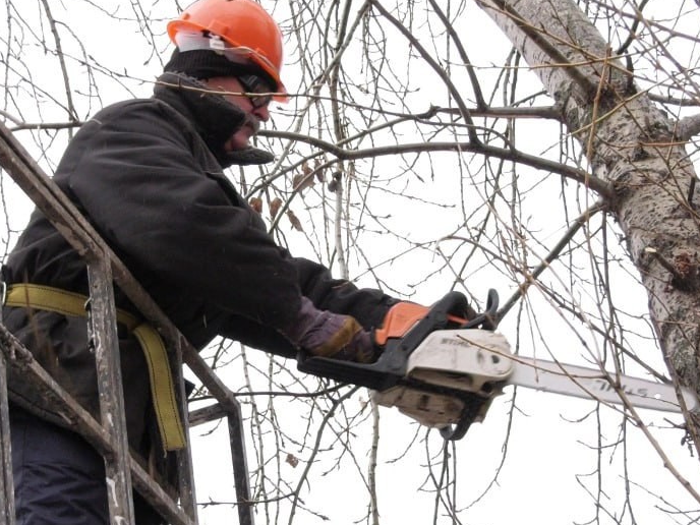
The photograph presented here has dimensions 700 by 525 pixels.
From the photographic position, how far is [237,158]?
30.2ft

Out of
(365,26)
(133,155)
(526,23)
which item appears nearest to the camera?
(526,23)

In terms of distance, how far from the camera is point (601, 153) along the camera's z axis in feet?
26.8

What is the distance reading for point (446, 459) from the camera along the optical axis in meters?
10.3

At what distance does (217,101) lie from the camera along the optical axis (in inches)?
348

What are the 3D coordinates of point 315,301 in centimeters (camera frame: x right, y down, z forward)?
(-9, 11, 907)

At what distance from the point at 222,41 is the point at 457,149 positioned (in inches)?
59.8

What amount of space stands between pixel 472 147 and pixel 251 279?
27.9 inches

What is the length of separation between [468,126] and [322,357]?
71 cm

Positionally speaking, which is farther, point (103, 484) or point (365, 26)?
point (365, 26)

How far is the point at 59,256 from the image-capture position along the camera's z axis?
782cm

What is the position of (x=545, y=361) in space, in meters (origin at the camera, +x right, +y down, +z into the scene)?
(0.49, 0.25, 8.24)

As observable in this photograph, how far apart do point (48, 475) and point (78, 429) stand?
28 centimetres

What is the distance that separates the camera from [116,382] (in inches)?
291

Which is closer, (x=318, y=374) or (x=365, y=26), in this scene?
(x=318, y=374)

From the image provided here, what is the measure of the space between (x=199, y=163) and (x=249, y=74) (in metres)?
1.07

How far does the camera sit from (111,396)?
24.1 feet

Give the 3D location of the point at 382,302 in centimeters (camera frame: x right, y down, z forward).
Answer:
(9, 11, 885)

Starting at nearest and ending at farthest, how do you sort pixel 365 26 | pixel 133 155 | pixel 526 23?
1. pixel 526 23
2. pixel 133 155
3. pixel 365 26

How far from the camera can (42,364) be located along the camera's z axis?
7.57 meters

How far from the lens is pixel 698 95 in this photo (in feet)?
19.4

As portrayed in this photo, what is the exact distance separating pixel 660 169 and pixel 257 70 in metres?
2.02

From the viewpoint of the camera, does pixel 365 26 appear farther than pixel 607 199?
Yes
